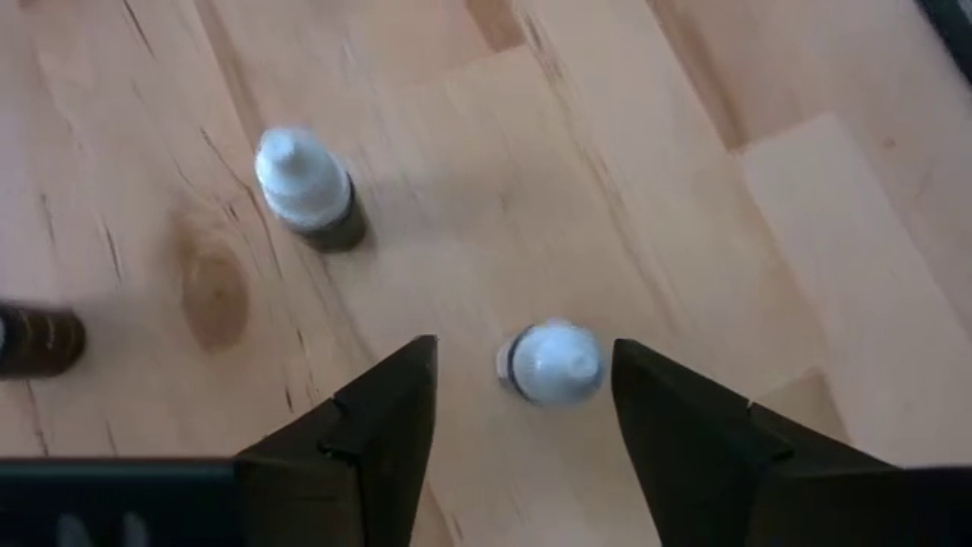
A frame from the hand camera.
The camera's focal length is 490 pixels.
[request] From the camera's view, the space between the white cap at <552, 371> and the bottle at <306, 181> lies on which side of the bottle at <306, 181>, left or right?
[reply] right
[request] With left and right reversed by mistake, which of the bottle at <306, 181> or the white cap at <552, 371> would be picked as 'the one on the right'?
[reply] the bottle
